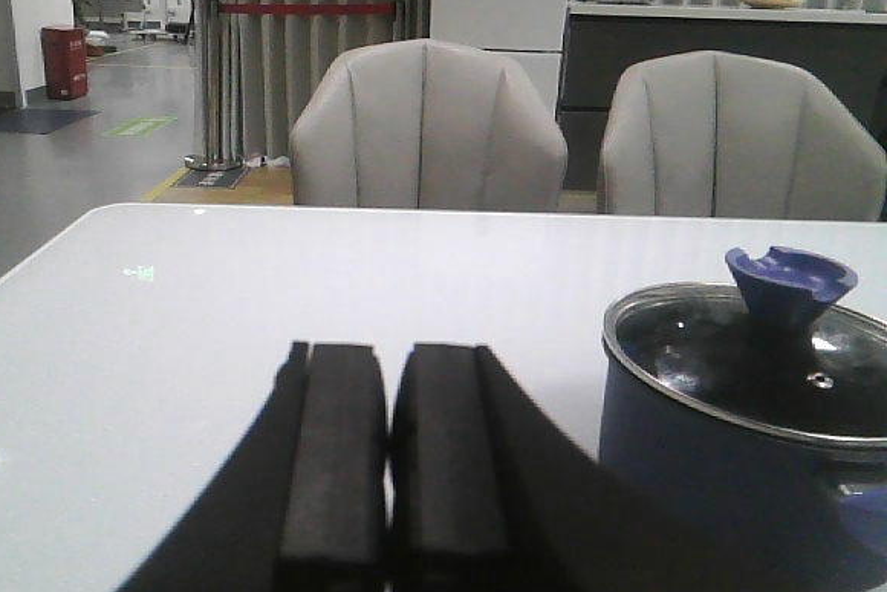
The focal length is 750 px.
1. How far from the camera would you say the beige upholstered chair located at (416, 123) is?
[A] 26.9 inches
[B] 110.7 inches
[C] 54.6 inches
[C]
